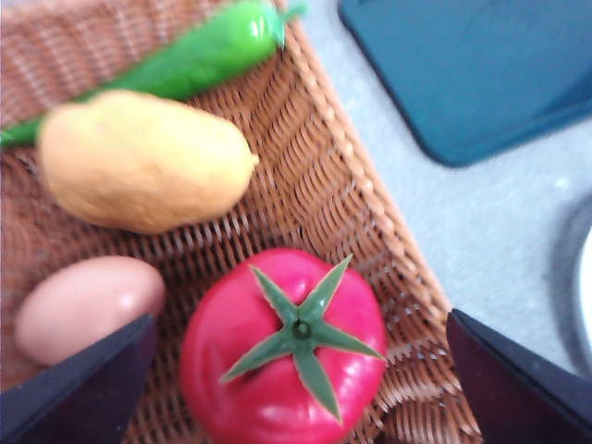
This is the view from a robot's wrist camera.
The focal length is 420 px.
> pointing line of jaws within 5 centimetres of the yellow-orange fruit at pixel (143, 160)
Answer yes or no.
No.
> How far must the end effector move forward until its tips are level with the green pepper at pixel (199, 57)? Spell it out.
Thirteen centimetres.
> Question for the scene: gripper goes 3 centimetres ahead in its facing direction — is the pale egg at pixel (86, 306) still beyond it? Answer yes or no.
Yes.
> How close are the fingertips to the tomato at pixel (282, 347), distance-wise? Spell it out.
Three centimetres.
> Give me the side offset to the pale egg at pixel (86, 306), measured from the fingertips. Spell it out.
Left: nine centimetres.
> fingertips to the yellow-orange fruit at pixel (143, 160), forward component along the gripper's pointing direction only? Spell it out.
Eight centimetres.
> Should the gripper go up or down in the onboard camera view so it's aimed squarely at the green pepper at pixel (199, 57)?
Up.
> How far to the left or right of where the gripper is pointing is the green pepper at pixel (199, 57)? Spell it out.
Left: six centimetres.
